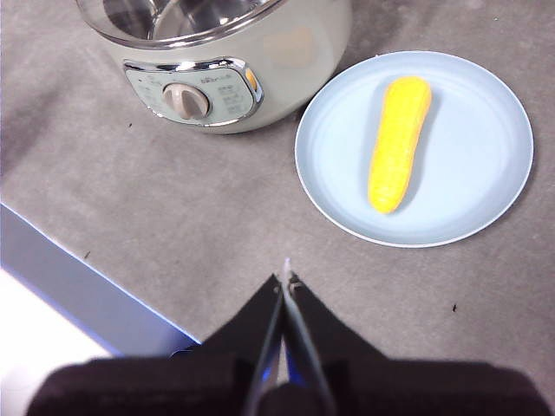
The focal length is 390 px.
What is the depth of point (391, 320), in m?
0.313
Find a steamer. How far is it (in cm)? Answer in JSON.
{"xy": [286, 61], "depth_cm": 33.8}
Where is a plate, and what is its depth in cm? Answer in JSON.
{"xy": [481, 147], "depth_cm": 35.3}
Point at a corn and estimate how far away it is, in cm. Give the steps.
Position in the image: (398, 143)
Edge pixels: (376, 139), (415, 149)
Span in the image = sqrt((415 - 376)**2 + (149 - 139)**2) = 40 px
Physical span ~ 3.4 cm
Distance from the camera = focal length * physical span / span in the image = 390 * 3.4 / 40 = 33.1 cm
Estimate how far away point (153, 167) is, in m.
0.428
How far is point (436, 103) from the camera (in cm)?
38.1
